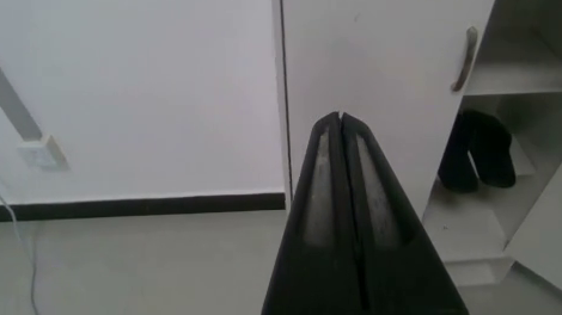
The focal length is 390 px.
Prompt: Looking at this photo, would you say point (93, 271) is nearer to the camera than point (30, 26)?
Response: No

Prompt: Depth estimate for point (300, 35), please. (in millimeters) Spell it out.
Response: Four hundred seventy-three millimetres

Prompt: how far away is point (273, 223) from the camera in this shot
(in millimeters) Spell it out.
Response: One thousand two hundred six millimetres

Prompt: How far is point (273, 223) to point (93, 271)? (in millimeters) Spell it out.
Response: Five hundred sixteen millimetres

